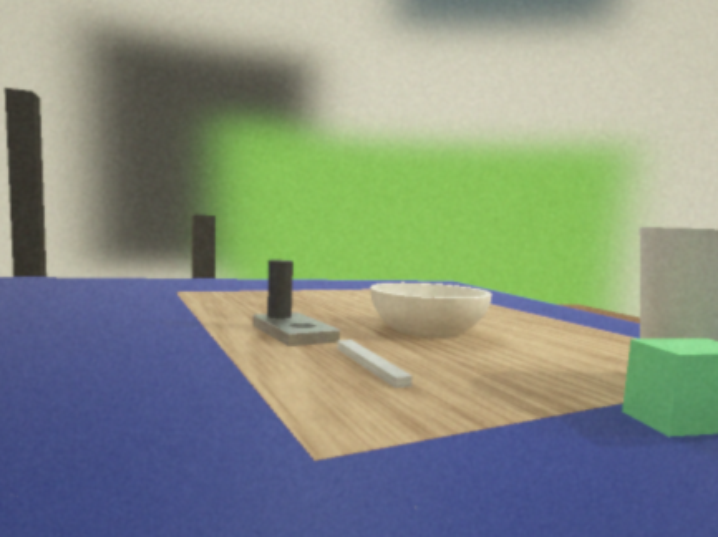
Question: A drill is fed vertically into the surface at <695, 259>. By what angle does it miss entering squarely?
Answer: 84 degrees

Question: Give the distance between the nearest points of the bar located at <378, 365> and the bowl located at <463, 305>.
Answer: 5.3 centimetres

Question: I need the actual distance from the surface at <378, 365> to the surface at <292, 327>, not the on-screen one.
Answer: 10.1 centimetres

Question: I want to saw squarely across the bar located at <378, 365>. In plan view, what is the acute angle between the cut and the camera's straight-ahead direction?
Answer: 68 degrees

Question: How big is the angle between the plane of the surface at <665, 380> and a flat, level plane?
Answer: 90 degrees

